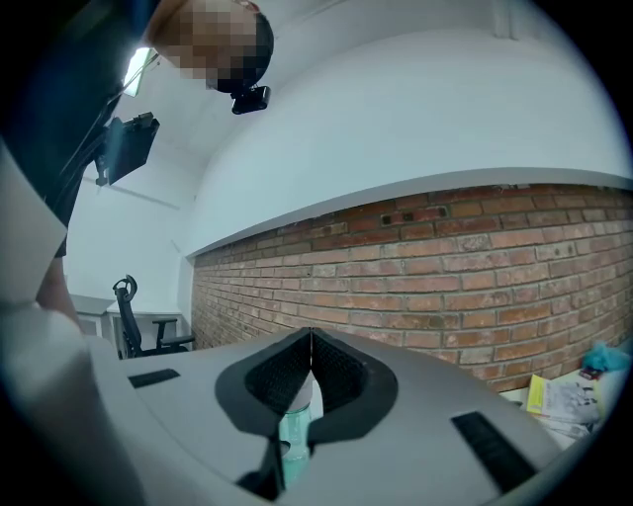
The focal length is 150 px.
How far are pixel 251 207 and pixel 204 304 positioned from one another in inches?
49.75

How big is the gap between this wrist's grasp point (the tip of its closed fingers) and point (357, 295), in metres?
0.450

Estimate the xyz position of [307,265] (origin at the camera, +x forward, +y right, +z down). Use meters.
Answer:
(0.665, -0.027, 0.037)

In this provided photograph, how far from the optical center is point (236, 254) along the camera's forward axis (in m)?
1.049

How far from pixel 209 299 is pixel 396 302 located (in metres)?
1.550

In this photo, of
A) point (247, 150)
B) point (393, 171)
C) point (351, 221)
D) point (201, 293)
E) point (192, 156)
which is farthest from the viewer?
point (192, 156)

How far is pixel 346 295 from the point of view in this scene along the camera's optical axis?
0.537 m

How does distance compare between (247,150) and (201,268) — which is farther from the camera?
(201,268)

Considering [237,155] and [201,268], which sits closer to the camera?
[237,155]

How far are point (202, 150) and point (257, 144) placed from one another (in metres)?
1.843

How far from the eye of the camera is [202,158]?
1.933m

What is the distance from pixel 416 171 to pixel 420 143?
11.1 centimetres

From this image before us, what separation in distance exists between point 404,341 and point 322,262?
418 millimetres

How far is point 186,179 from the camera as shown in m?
1.769

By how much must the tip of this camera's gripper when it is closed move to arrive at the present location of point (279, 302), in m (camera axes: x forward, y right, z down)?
(0.613, -0.161, 0.177)

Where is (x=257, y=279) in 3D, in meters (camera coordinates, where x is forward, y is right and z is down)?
(0.851, -0.329, 0.132)

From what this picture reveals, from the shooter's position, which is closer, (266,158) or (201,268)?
(266,158)

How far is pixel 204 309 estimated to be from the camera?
1.316 meters

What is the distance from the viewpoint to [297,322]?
640 millimetres

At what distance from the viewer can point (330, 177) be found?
1.612 feet

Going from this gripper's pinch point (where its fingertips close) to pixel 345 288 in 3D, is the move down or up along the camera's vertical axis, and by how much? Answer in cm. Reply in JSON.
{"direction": "down", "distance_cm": 6.4}

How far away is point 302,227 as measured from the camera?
720 mm

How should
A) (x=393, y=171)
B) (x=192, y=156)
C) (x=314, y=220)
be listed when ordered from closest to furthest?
(x=393, y=171) < (x=314, y=220) < (x=192, y=156)

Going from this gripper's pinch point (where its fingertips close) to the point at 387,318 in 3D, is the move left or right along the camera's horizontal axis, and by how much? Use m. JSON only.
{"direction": "right", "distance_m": 0.252}

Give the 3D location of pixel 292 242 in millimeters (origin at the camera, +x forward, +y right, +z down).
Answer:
(742, -105, -73)

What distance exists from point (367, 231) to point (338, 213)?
0.154m

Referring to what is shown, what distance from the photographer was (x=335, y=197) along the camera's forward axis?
46.8 cm
